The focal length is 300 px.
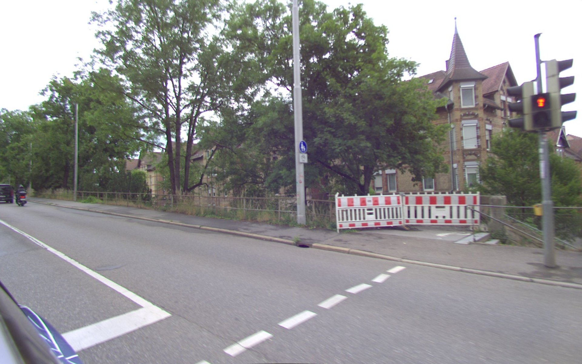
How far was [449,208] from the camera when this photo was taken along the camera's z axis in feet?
35.5

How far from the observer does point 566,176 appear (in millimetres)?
11186

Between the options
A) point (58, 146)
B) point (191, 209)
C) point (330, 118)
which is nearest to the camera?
point (330, 118)

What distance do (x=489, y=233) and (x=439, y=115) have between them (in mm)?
6068

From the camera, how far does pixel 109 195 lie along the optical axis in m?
27.5

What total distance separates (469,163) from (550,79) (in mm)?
20814

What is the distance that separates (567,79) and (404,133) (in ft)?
30.4

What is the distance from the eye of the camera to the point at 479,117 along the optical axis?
23.7 meters

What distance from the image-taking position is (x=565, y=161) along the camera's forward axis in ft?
36.0

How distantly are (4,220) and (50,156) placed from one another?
29674mm

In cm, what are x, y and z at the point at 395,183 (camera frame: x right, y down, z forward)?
(1018, 26, 2833)

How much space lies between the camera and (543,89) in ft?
16.9

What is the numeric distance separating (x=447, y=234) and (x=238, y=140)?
10088 millimetres

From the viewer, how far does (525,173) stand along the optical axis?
439 inches

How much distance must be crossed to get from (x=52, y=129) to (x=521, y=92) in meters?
41.4

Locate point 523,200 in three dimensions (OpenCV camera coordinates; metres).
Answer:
(8.44, 0.66, 10.76)

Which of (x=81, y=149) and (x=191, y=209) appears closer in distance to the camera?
(x=191, y=209)

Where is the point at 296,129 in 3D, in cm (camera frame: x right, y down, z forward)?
(41, -203, 1225)

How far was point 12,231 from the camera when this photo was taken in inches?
370

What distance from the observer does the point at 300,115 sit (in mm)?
10222

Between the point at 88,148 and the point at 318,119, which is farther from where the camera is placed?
the point at 88,148

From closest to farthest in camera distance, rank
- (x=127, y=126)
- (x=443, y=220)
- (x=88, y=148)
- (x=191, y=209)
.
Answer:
(x=443, y=220), (x=191, y=209), (x=127, y=126), (x=88, y=148)

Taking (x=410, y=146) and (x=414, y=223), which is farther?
(x=410, y=146)
